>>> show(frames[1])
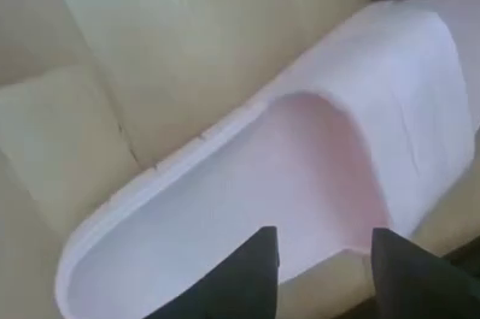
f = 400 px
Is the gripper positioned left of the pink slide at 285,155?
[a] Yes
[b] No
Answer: b
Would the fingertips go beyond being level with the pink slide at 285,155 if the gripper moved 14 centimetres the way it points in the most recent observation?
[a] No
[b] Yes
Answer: b
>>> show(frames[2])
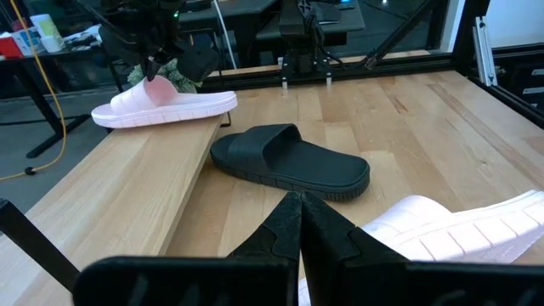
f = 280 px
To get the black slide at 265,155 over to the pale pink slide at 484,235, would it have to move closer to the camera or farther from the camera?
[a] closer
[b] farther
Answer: a
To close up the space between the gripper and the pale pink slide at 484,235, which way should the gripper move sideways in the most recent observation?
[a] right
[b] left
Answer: a
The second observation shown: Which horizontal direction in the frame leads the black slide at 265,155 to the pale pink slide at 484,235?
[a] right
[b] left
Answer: a
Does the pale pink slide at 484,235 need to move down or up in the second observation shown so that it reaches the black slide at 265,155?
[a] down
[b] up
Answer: b
